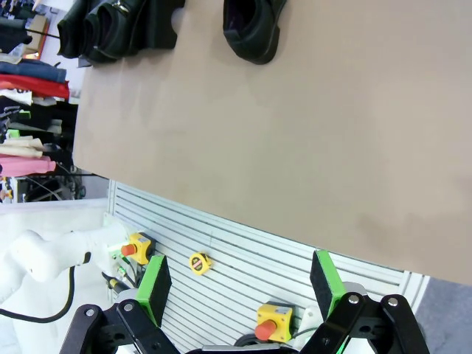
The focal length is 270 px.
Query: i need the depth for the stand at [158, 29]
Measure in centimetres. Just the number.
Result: 51.6
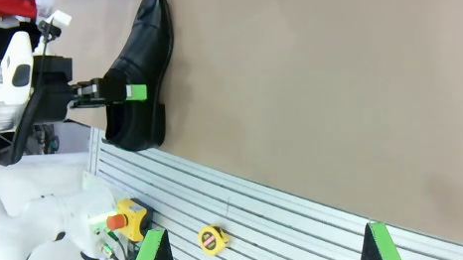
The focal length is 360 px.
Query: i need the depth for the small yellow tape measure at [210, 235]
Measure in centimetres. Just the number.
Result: 70.3
